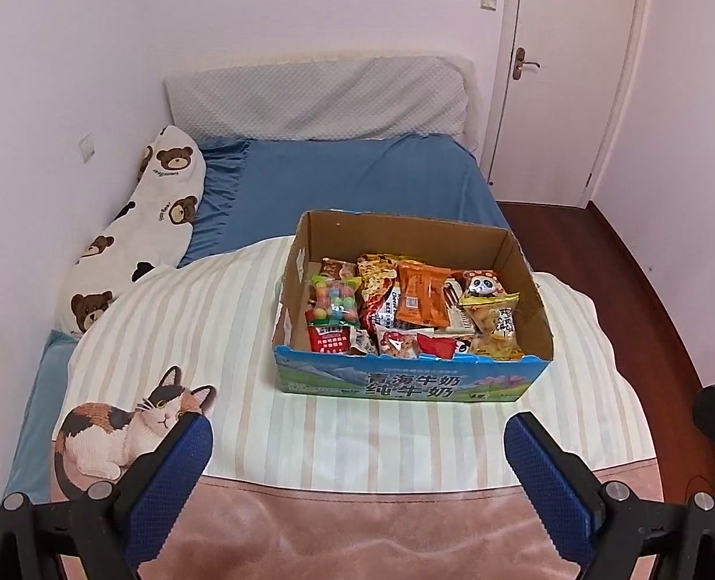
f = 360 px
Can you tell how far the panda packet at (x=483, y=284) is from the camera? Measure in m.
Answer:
0.541 m
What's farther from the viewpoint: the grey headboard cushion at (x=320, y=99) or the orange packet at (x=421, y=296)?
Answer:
The grey headboard cushion
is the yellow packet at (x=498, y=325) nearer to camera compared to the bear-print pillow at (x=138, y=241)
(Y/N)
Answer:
Y
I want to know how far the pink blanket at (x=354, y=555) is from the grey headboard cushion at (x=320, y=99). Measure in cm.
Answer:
177.4 cm
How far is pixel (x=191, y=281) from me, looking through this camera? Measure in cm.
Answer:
59.9 cm
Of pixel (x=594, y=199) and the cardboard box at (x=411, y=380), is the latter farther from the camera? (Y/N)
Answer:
N
